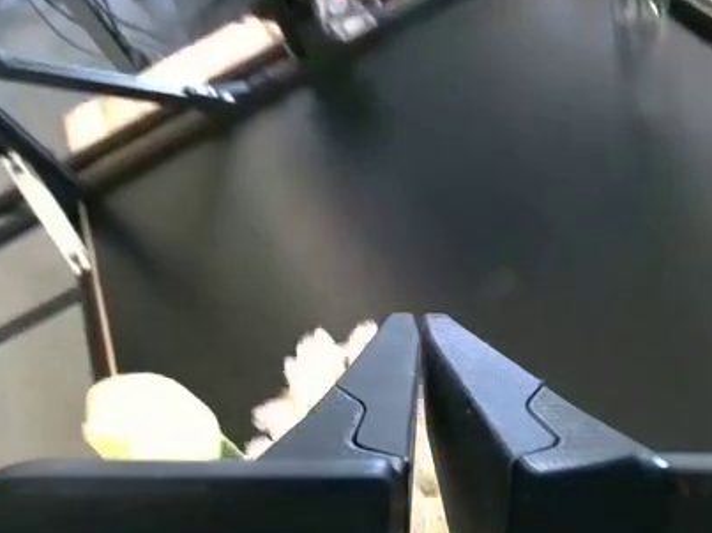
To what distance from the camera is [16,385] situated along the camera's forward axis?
5.707 ft

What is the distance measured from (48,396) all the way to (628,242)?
1682 millimetres

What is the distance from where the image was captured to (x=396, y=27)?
0.725 meters

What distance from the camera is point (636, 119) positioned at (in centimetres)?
56.1

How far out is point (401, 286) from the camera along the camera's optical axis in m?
0.547

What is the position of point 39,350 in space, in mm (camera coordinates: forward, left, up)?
(1778, 961, -254)

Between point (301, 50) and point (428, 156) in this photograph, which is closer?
point (428, 156)

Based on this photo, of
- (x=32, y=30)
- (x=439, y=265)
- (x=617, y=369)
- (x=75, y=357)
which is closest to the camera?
(x=617, y=369)

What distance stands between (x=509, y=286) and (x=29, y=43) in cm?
254.1

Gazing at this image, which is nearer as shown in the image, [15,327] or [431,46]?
[431,46]

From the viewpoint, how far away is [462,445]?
0.078 meters

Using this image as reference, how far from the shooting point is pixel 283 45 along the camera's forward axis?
0.749 m

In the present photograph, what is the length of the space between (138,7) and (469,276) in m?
2.285

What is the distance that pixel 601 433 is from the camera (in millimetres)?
63

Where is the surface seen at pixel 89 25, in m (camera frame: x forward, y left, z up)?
(1.590, 0.745, 0.675)

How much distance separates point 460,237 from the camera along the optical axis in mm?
555

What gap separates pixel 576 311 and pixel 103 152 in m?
0.614
